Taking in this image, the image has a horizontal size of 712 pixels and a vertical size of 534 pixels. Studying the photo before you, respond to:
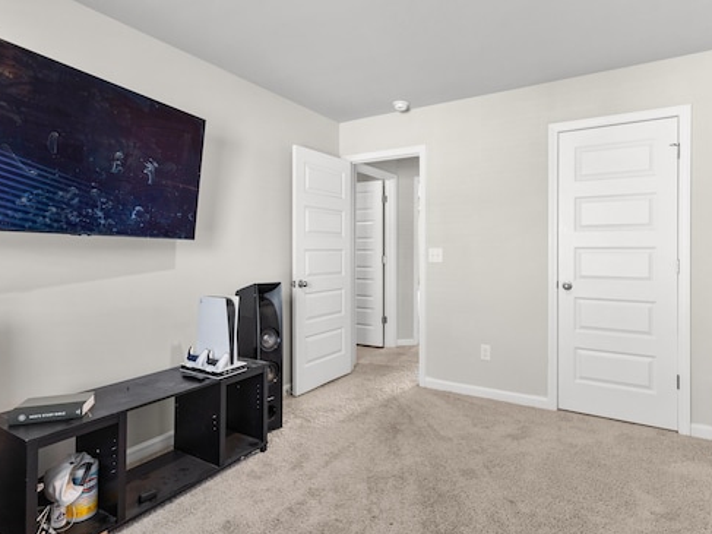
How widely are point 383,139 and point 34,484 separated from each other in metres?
3.36

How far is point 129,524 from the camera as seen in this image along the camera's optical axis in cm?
194

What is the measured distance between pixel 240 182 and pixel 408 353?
9.41 ft

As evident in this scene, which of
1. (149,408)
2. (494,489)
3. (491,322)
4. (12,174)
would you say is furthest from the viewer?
(491,322)

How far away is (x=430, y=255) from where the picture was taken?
3.71m

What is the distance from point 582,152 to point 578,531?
2.41m

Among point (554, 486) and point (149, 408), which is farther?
point (149, 408)

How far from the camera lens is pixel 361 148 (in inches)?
160

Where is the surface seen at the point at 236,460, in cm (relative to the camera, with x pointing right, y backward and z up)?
(-66, -243, -107)

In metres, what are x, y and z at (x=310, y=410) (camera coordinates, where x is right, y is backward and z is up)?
(-0.33, -3.24, -1.07)

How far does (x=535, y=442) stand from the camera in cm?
265

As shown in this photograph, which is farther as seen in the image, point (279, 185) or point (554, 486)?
point (279, 185)

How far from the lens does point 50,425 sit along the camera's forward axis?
1754mm

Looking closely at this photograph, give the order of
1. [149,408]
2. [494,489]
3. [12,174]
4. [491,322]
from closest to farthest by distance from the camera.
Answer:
[12,174], [494,489], [149,408], [491,322]

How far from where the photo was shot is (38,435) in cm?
165

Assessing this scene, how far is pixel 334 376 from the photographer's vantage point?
3.93m

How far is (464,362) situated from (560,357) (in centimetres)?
76

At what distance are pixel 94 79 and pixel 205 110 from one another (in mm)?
961

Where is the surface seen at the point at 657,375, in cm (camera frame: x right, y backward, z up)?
(204, -281, -73)

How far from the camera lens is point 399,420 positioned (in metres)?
3.03

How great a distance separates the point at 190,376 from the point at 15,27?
1.88m

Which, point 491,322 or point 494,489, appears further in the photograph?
point 491,322

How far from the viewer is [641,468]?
2303 millimetres
